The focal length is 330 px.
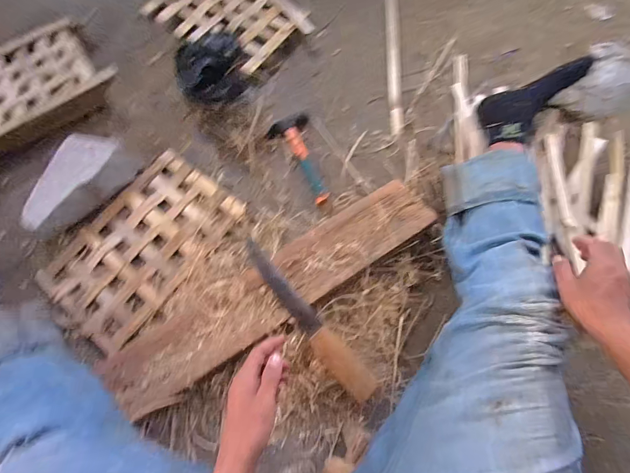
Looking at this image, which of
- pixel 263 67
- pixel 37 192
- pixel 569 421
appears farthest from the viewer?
pixel 263 67

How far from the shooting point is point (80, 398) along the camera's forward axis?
427mm

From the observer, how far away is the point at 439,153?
0.709 m

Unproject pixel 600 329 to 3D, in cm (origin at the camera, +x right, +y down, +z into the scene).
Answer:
(32.2, 10.5, 36.9)

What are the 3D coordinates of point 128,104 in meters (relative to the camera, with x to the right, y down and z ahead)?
(-0.415, -0.295, 0.728)

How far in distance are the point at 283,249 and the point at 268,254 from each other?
0.035m

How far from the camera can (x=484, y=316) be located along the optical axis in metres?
0.440

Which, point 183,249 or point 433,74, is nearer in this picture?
point 183,249

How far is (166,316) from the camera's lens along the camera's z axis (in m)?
0.571

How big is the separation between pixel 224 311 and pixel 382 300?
0.278 meters

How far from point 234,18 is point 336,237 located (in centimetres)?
60.9

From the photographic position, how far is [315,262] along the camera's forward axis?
57.9 cm

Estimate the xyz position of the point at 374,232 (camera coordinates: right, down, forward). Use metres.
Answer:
(0.108, -0.007, 0.593)

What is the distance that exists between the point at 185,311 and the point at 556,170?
0.762m

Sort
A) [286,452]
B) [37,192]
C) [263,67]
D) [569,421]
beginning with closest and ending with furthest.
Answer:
[569,421]
[286,452]
[37,192]
[263,67]

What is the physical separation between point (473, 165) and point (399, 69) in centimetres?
30.7

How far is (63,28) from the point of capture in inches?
29.23

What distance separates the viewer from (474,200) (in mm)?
570

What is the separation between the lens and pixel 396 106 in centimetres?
72.8

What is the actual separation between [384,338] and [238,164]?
0.447 meters

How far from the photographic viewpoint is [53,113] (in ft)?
2.262

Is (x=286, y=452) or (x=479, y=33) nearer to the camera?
(x=286, y=452)

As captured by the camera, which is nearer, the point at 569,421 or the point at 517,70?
the point at 569,421
